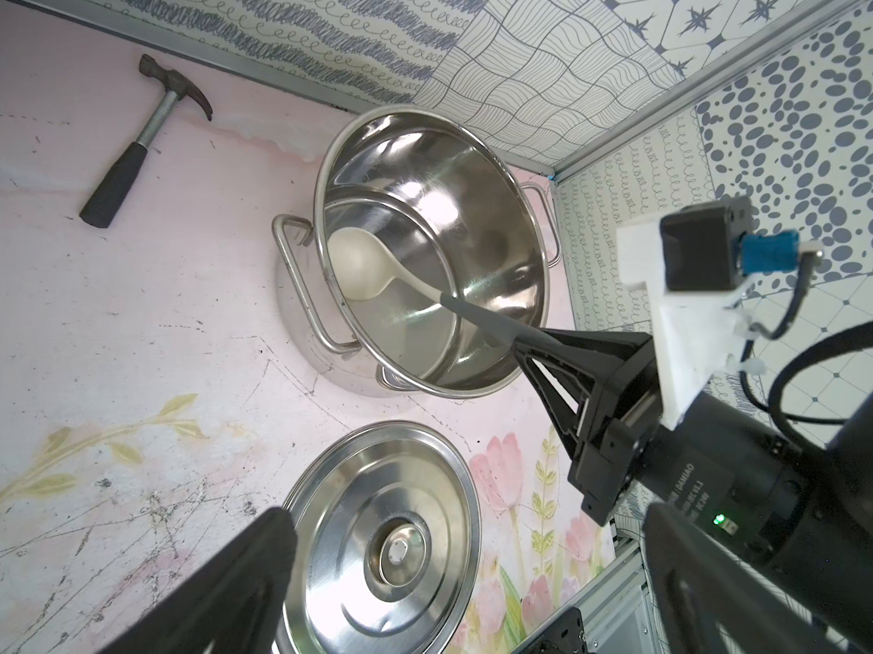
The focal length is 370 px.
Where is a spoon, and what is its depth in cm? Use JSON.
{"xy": [364, 262], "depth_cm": 39.1}
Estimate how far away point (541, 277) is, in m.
0.430
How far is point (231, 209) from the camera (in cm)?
38.4
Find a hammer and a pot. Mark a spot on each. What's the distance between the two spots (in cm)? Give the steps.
Hammer: pixel (106, 200), depth: about 31.5 cm
Pot: pixel (415, 182), depth: about 45.9 cm
Offset in the image plane: about 25.4 cm
Depth offset = 45.9 - 31.5 = 14.4 cm
Total distance = sqrt(offset in the image plane^2 + depth offset^2) = sqrt(25.4^2 + 14.4^2) = 29.2 cm
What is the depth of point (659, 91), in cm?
63.0
